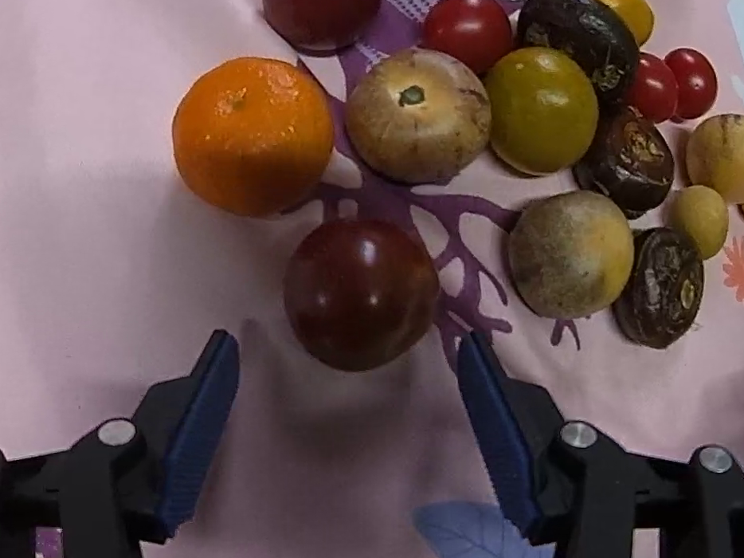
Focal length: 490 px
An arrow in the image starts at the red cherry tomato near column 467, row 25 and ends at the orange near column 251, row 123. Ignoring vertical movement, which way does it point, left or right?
Left.
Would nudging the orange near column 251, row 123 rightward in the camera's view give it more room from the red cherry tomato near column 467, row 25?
No.
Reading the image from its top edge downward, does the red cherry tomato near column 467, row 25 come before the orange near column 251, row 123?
Yes.
